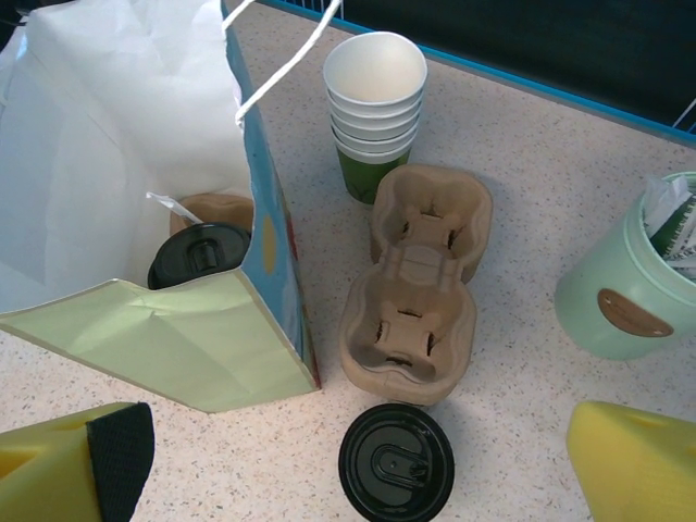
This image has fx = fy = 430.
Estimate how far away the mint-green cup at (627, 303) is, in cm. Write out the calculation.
True size: about 10.1 cm
Endpoints: (593, 247), (656, 349)
Size in the image = sqrt((656 - 593)^2 + (349 - 247)^2) = 120 px
Distance from the camera = focal length * true size / size in the image = 430 * 10.1 / 120 = 36.2 cm
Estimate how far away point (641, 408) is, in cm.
39.0
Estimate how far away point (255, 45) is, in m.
0.641
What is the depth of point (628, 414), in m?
0.080
